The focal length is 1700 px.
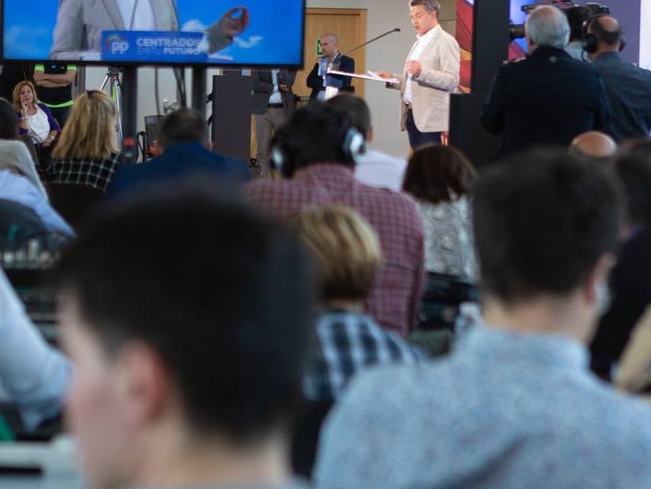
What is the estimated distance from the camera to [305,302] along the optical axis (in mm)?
1167

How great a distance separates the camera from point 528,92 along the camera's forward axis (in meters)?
7.62

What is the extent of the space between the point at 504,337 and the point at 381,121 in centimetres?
1599

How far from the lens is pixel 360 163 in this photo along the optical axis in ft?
21.1

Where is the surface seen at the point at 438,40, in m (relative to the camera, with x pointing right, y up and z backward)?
(0.84, 1.52, -12.82)

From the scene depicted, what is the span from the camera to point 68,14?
7.92m

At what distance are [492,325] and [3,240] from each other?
2803 millimetres

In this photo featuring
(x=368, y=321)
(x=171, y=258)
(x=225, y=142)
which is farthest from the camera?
(x=225, y=142)

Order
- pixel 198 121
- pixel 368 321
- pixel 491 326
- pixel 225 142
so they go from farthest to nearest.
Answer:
pixel 225 142 > pixel 198 121 > pixel 368 321 > pixel 491 326

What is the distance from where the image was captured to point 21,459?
8.67ft

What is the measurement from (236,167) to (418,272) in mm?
2381

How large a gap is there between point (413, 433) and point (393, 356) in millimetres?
1124

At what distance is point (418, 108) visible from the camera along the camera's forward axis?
42.9 ft

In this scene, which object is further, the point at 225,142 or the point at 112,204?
the point at 225,142

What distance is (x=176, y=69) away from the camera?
841 centimetres

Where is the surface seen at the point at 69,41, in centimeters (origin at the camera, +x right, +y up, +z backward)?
(-120, 95, -793)

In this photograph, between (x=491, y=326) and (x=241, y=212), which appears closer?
(x=241, y=212)

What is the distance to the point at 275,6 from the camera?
26.3 feet

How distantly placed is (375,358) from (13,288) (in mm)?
1709

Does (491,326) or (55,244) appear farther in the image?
(55,244)

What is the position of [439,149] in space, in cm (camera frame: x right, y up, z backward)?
(38, 32, -571)

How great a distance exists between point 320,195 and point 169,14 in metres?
3.30

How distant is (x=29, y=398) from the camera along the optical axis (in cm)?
337
